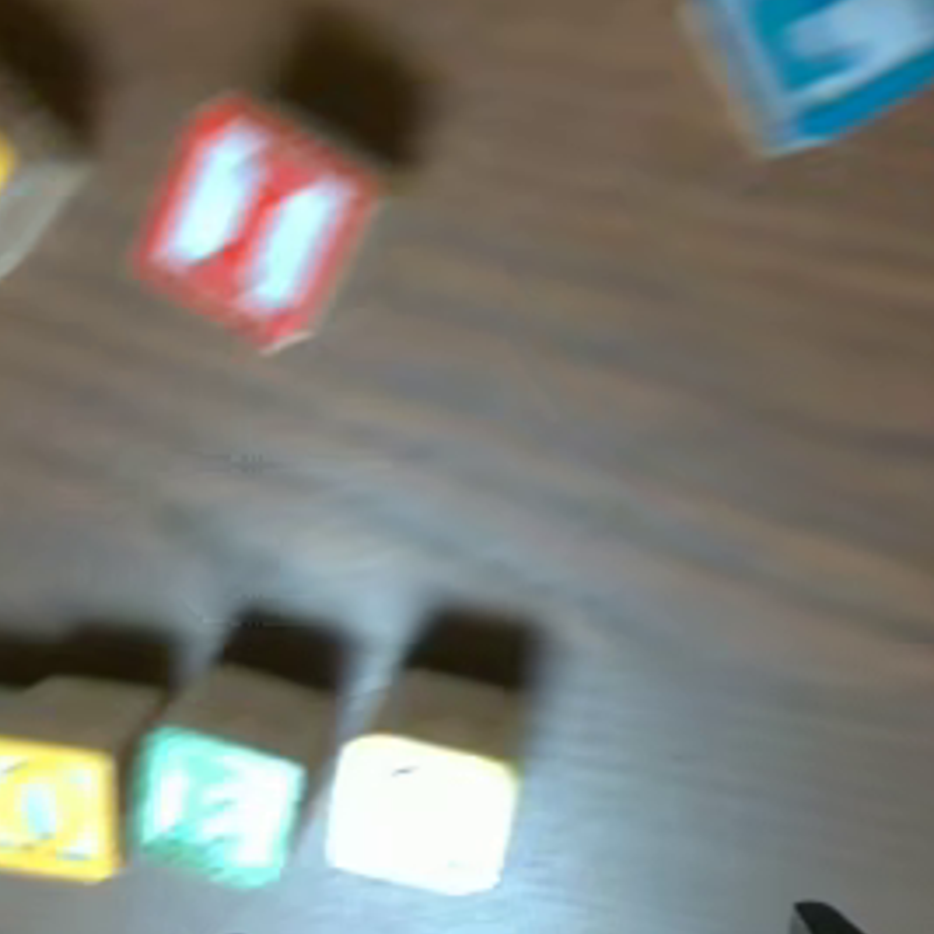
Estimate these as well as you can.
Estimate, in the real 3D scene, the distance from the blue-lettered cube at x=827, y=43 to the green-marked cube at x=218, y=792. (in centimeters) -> About 16.5 cm apart.
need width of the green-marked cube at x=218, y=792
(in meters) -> 0.032 m, roughly.
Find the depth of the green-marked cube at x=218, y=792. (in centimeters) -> It's roughly 22.0 cm from the lens.
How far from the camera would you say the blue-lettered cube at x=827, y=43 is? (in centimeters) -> Looks like 16.2 cm.
